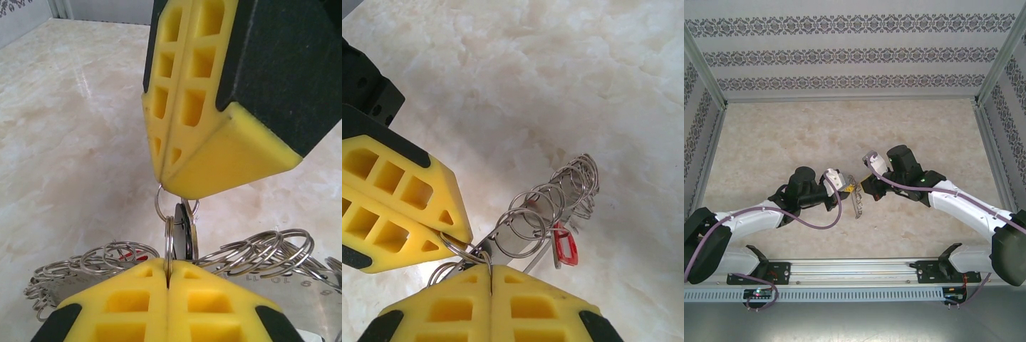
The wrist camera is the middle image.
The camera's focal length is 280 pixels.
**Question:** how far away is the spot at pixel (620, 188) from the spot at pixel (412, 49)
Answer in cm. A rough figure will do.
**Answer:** Approximately 34 cm.

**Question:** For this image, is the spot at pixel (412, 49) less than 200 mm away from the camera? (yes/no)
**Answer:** No.

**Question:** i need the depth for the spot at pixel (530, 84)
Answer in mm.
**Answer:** Approximately 308 mm.

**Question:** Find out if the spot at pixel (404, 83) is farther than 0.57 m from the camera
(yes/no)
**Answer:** No.

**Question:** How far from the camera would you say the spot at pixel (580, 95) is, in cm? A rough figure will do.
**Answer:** Approximately 28 cm.

